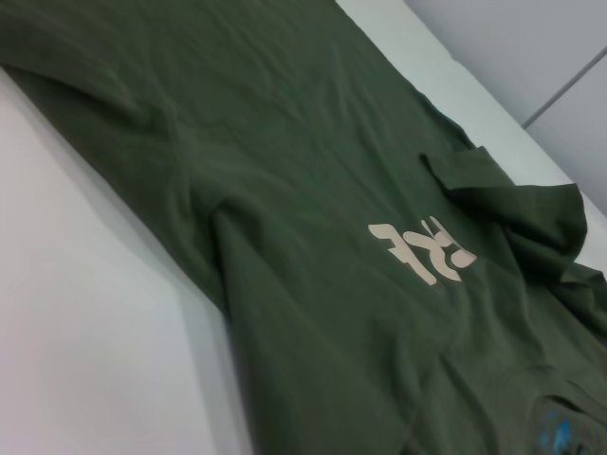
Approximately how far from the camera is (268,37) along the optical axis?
0.487m

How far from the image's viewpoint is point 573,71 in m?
0.845

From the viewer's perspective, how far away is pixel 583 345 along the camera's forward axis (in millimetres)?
454

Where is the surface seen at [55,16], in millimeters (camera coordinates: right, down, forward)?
(-133, -119, 322)

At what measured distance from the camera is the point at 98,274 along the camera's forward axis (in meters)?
0.224

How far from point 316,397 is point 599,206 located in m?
0.761

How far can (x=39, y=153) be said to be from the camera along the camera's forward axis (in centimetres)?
24.9

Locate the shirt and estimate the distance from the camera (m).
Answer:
(285, 190), 0.344 m

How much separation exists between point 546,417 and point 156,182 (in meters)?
0.267

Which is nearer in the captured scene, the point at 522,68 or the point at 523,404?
the point at 523,404

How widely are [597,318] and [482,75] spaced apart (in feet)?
1.809

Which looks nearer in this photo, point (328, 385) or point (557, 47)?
point (328, 385)

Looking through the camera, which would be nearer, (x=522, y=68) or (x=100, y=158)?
(x=100, y=158)

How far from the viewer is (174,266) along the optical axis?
25.2 cm

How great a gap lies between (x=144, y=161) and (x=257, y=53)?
20.8 cm

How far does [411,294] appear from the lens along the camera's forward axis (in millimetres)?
351

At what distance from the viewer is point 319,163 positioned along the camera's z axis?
39.4 centimetres

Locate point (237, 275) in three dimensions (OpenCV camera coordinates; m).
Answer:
(-0.025, 0.019, 0.246)
